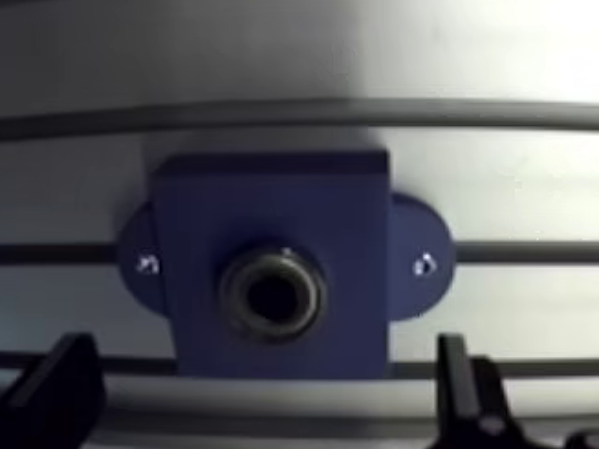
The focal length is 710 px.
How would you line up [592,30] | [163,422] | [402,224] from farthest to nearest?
[163,422], [402,224], [592,30]

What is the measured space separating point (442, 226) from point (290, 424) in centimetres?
10.6

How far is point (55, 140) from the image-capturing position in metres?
0.24

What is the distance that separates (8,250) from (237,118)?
112 millimetres

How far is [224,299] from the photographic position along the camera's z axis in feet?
0.73

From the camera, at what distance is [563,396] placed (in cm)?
26.1

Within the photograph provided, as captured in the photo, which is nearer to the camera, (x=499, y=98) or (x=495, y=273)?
(x=499, y=98)

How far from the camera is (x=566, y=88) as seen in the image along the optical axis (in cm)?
21.4

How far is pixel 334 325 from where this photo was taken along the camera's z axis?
0.23m

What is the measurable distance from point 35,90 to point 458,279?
16.6 centimetres

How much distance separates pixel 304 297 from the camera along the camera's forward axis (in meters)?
0.22

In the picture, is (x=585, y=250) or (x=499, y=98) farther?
(x=585, y=250)

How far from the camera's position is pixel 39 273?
0.868 feet

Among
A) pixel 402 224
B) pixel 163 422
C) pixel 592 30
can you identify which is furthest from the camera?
pixel 163 422

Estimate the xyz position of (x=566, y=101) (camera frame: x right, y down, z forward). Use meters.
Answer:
(0.086, -0.041, 0.216)

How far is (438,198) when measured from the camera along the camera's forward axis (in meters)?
0.23

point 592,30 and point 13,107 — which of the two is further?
point 13,107

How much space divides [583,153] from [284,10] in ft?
0.36

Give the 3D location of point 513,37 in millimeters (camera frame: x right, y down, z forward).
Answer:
(67, -60, 211)

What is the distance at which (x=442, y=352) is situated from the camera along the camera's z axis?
0.15m

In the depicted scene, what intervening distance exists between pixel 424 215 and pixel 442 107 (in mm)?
37

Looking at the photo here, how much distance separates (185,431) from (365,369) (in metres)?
0.09

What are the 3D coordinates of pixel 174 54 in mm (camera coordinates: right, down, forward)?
(-42, -56, 226)
